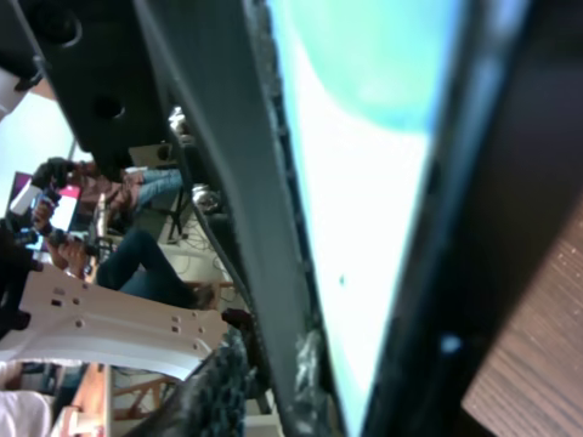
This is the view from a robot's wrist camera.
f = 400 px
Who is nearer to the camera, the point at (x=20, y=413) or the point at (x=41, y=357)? The point at (x=41, y=357).
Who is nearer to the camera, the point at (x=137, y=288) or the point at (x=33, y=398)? The point at (x=33, y=398).
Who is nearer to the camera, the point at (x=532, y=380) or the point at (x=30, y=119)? The point at (x=532, y=380).
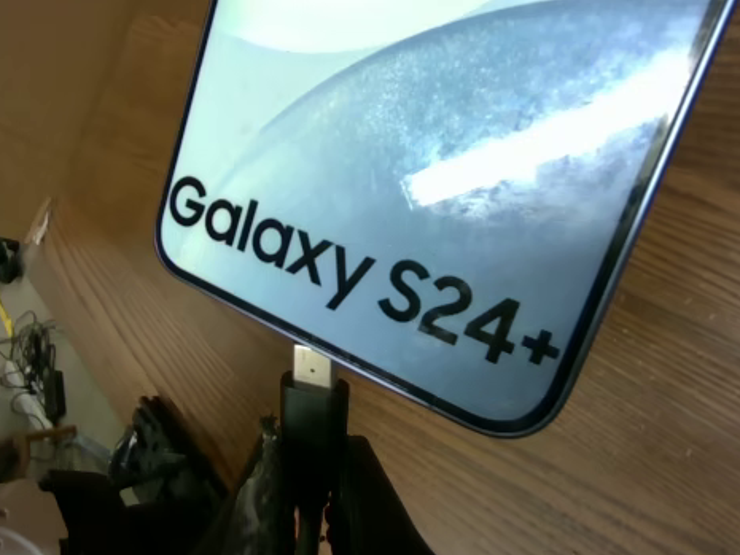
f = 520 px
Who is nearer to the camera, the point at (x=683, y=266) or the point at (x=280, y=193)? The point at (x=280, y=193).
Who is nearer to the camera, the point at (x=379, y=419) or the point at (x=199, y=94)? The point at (x=199, y=94).
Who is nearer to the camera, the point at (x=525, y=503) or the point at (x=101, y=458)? The point at (x=525, y=503).
